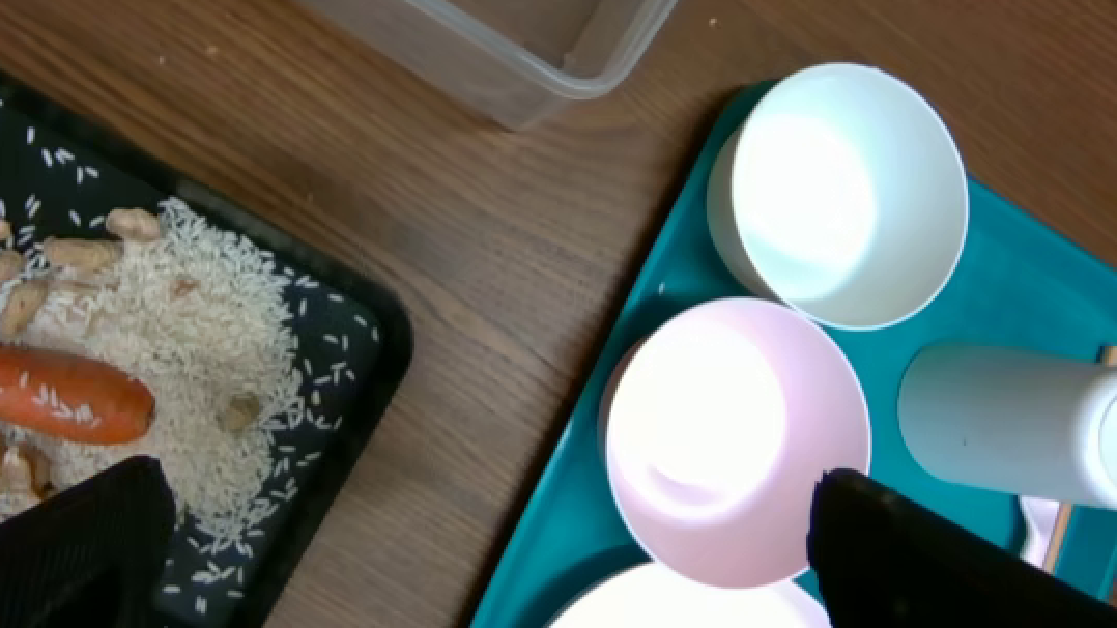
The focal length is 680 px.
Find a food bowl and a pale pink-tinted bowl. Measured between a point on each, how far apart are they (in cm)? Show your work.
Food bowl: pixel (838, 195), depth ≈ 34.6 cm
Pale pink-tinted bowl: pixel (736, 411), depth ≈ 32.4 cm
Offset across the image ≈ 12.2 cm
Depth offset = 34.6 − 32.4 = 2.2 cm
Straight-line distance = √(offset across the image² + depth offset²) = √(12.2² + 2.2²) = 12.4 cm
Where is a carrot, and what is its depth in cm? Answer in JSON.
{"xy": [5, 380], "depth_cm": 25.0}
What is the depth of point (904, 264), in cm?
32.5
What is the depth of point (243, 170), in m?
0.296
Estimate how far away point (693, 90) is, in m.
0.343
